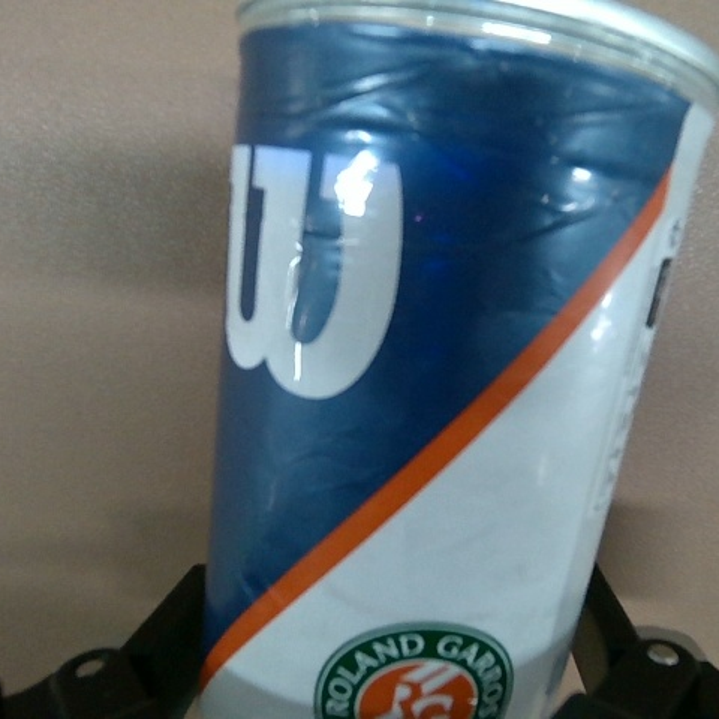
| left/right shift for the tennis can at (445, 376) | right by 1 centimeter |
